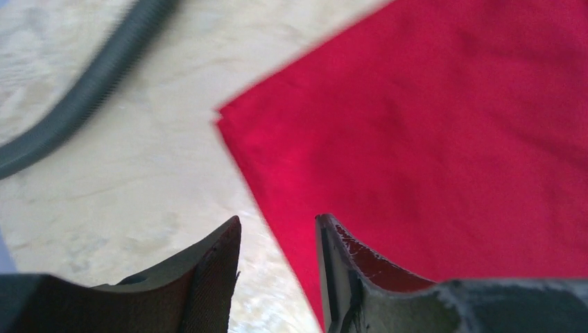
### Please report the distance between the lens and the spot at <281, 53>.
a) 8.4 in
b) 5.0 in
a)

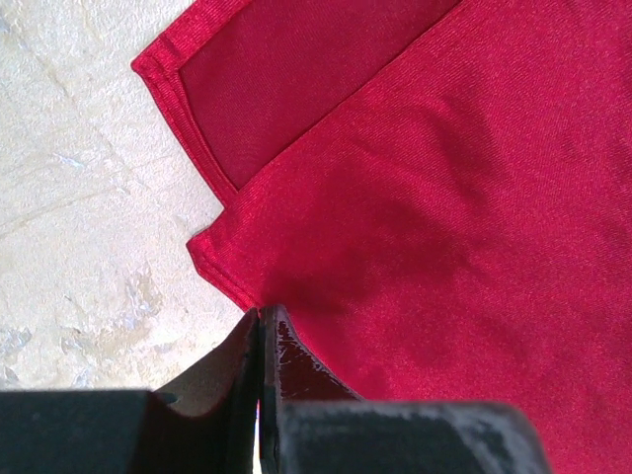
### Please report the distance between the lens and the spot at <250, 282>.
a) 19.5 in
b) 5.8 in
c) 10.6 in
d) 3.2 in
b)

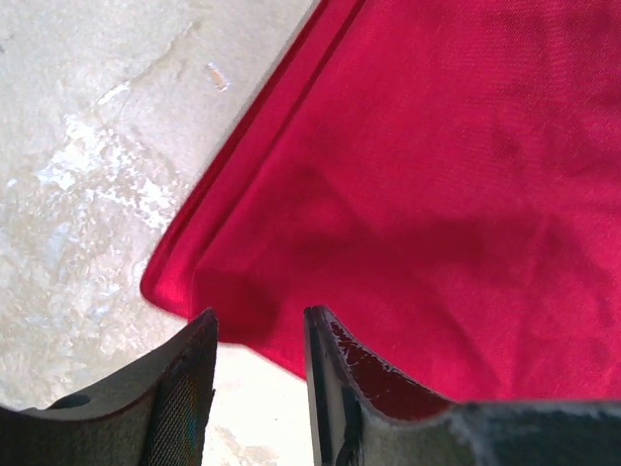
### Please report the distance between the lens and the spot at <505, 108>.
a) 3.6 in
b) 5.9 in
b)

